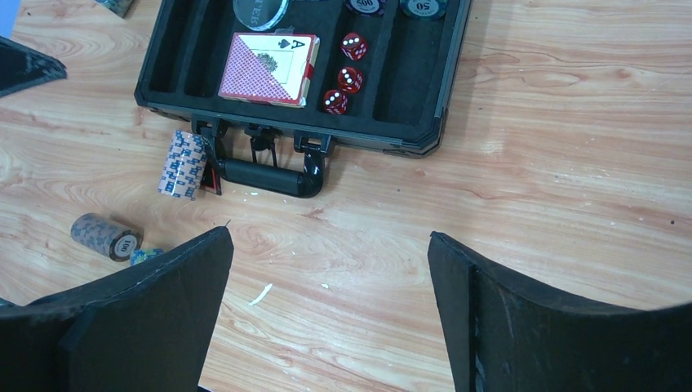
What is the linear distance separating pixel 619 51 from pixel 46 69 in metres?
0.442

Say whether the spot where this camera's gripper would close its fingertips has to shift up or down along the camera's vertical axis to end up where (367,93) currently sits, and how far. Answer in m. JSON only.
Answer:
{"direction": "up", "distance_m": 0.103}

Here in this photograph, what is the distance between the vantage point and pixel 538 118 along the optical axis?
30.2cm

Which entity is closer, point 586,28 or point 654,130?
point 654,130

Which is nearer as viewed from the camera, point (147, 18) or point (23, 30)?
point (147, 18)

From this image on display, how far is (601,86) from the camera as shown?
290 mm

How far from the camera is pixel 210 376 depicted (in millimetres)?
364

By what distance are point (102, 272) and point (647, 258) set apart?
0.560 metres

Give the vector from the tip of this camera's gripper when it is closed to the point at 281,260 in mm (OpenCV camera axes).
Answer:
(-57, 50, 209)

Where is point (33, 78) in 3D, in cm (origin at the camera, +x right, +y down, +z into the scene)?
(-21.0, -7.8, 23.6)

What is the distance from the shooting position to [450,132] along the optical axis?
32.3 centimetres

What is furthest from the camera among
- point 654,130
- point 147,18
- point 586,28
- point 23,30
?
point 23,30

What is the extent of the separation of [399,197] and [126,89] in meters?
0.395

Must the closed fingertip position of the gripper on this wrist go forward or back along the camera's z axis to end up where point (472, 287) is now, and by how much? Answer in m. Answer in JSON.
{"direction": "back", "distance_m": 0.054}

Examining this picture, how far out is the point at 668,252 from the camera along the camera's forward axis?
26.0cm

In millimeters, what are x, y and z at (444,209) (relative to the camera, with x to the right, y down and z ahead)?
(92, 14, 315)

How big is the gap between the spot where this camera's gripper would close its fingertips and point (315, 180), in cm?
18.6

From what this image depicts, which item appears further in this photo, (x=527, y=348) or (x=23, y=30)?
(x=23, y=30)

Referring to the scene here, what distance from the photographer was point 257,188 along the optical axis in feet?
1.198

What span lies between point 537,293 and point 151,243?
0.434 m

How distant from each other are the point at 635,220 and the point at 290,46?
0.319 metres

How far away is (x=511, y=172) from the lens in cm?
30.2

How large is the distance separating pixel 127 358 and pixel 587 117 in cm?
34.5

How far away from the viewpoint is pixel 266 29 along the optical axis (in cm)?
33.9

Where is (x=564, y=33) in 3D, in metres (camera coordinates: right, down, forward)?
(0.195, -0.141, 0.304)

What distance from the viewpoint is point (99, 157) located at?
464 millimetres

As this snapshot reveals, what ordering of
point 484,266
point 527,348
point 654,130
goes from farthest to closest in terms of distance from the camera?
point 654,130
point 484,266
point 527,348
